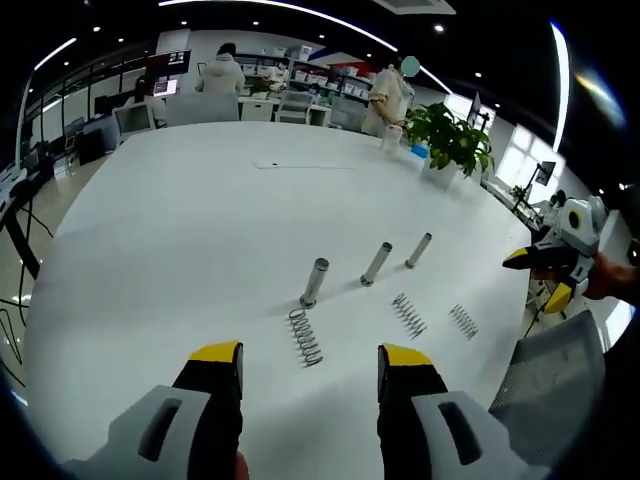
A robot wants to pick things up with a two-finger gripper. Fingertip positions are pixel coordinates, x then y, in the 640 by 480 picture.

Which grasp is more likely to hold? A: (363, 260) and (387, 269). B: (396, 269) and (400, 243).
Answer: A

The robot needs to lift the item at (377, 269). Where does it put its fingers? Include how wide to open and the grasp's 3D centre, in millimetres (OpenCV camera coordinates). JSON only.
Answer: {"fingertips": [[360, 256], [391, 276]], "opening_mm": 41, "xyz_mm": [68, 18, 227]}

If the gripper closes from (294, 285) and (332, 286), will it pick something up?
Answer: Yes

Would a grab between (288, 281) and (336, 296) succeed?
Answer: Yes

